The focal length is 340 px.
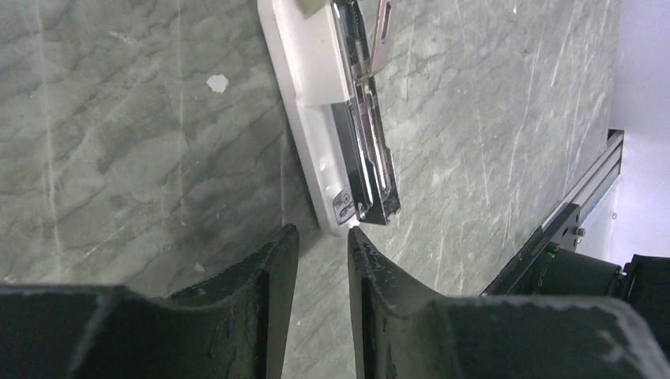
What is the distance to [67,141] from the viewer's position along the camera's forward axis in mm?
97

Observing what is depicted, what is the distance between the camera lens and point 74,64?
0.311 ft

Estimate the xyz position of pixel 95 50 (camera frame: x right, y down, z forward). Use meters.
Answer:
(-0.069, -0.041, 0.097)

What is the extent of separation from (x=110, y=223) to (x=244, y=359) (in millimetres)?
72

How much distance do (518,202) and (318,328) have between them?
227 millimetres

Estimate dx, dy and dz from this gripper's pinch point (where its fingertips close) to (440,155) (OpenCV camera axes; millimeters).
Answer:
(73, -40, 65)

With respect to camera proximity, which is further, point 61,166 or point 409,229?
point 409,229

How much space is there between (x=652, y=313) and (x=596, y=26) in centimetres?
27.7

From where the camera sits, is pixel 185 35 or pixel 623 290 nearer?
pixel 185 35

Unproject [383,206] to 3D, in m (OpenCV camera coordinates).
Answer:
(0.020, 0.006, 0.137)

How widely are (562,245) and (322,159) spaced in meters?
0.365

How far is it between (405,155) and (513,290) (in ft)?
0.679

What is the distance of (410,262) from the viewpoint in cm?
21.6

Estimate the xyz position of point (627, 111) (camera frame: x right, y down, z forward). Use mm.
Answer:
(408, -111, 469)

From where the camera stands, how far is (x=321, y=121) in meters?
0.132

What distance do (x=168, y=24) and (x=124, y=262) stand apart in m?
0.079

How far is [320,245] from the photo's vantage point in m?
0.166

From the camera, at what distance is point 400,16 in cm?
17.0

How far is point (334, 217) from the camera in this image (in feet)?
0.485

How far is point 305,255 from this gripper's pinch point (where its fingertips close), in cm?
1.9

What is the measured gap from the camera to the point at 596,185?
452 mm

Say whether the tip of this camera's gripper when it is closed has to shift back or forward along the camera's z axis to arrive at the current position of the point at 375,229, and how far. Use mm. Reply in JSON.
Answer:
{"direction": "forward", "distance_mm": 40}

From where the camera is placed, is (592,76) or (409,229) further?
(592,76)

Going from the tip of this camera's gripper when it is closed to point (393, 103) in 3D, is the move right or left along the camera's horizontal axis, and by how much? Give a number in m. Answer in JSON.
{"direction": "right", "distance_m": 0.037}

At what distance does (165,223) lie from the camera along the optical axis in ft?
0.389

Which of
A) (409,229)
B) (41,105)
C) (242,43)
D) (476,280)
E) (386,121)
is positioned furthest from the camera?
(476,280)

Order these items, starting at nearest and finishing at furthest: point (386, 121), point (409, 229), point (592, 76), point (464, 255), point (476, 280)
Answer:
point (386, 121)
point (409, 229)
point (464, 255)
point (476, 280)
point (592, 76)
